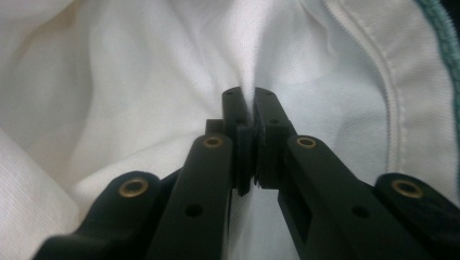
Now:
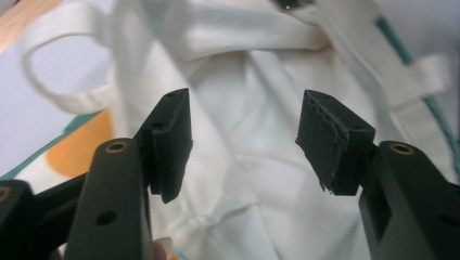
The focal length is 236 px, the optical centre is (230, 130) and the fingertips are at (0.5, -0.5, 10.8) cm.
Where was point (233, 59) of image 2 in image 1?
[59, 30]
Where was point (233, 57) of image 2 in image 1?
[60, 28]
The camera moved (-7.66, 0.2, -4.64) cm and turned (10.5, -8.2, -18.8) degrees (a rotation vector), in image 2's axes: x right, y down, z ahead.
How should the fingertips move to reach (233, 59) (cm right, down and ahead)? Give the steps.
Match in image 1: (59, 30)
Lens distortion: small
Without the rotation = (59, 30) rotated by (-10.5, 8.2, 18.8) degrees = (143, 46)
Shift in x = 143 - 233 = -90 px
Pixels from centre = 143 - 230 = -87 px
Depth = (focal length × move right - pixels from centre × move ahead) / shift = (236 × (-7.66) - (-87) × (-4.64)) / (-90) = (-1807.76 - 403.68) / (-90) = -2211.44 / (-90) = 24.6 cm
Right of the camera = (x - centre x) × depth / focal length = (233 - 230) × 24.6 / 236 = 0.3 cm
Down from the camera = (y - centre y) × depth / focal length = (59 - 130) × 24.6 / 236 = -7.4 cm
Offset = (right, down, depth) - fingertips = (0.3, -7.4, 24.6) - (0.5, -0.5, 10.8) = (-0.2, -6.9, 13.8) cm
Between the fingers? no
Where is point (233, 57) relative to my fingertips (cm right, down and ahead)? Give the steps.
Match in image 1: (60, 28)
Lens distortion: small
Without the rotation = (60, 28) rotated by (-10.5, 8.2, 18.8) degrees = (144, 44)
Shift in x = 144 - 233 = -89 px
Pixels from centre = 144 - 230 = -86 px
Depth = (focal length × move right - pixels from centre × move ahead) / shift = (236 × (-7.66) - (-86) × (-4.64)) / (-89) = (-1807.76 - 399.04) / (-89) = -2206.8 / (-89) = 24.8 cm
Right of the camera = (x - centre x) × depth / focal length = (233 - 230) × 24.8 / 236 = 0.3 cm
Down from the camera = (y - centre y) × depth / focal length = (57 - 130) × 24.8 / 236 = -7.7 cm
Offset = (right, down, depth) - fingertips = (0.3, -7.7, 24.8) - (0.5, -0.5, 10.8) = (-0.2, -7.2, 14.0) cm
Between the fingers? no
